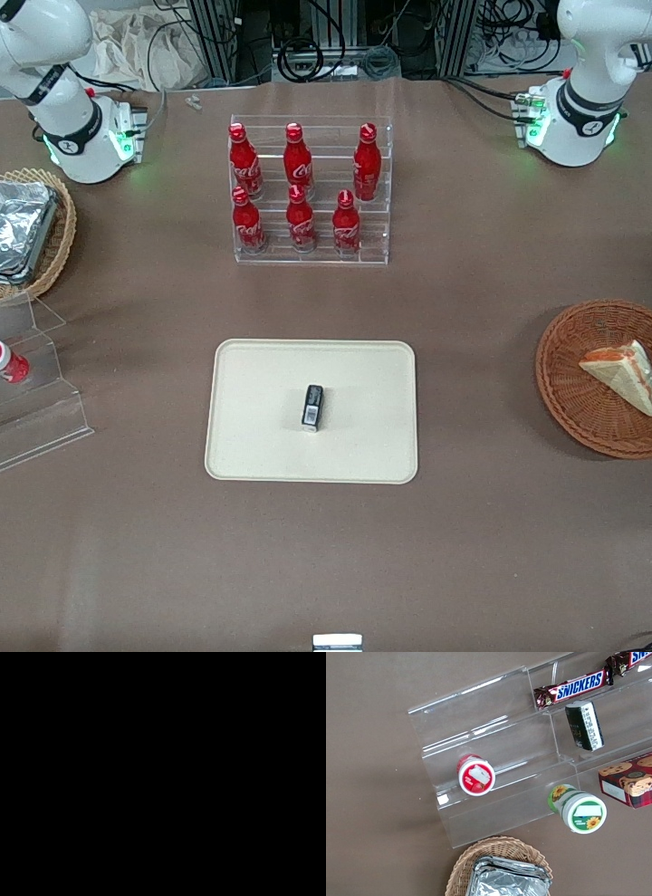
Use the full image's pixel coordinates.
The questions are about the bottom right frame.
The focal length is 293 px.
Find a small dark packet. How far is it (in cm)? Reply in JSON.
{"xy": [584, 725], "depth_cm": 42.3}
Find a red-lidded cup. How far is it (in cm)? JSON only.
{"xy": [475, 774], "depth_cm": 41.8}
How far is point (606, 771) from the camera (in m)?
0.47
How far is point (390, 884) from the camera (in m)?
0.66
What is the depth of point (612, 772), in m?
0.45
